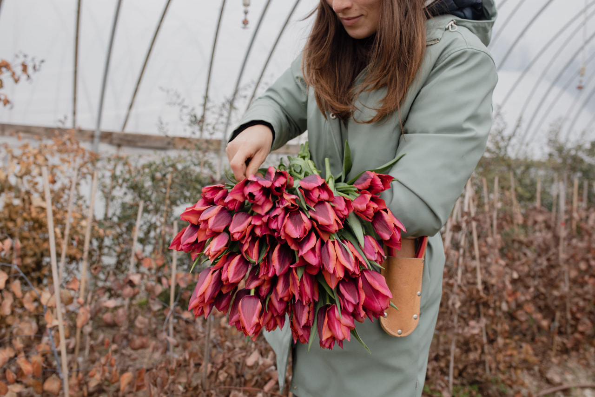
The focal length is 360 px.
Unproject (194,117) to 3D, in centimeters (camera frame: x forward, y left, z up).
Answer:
(274, 78, 60)

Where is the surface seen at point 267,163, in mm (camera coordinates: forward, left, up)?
(3768, 305, 365)

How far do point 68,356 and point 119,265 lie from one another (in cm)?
83

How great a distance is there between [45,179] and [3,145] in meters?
1.28

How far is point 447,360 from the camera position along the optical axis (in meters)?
2.42

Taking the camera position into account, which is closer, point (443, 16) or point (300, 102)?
point (443, 16)

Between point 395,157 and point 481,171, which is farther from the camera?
point 481,171

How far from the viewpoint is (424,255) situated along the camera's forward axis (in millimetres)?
868

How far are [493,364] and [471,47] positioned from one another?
7.78ft

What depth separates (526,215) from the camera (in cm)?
334

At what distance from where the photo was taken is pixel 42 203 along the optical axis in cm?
204

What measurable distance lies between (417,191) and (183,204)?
2.59m

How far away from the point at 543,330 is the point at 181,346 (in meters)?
3.05

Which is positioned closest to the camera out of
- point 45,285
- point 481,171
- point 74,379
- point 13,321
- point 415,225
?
point 415,225

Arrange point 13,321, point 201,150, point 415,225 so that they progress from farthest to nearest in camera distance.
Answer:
point 201,150
point 13,321
point 415,225

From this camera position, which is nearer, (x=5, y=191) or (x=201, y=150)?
(x=5, y=191)

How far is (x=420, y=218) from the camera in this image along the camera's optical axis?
0.69 meters

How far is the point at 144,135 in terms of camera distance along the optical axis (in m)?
5.04

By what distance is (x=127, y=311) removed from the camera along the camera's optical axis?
6.85ft

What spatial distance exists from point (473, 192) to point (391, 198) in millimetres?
2058

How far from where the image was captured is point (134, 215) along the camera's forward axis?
2887 mm

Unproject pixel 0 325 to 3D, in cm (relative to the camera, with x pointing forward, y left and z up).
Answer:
(188, 153, -65)

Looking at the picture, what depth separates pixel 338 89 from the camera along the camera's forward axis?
867 mm
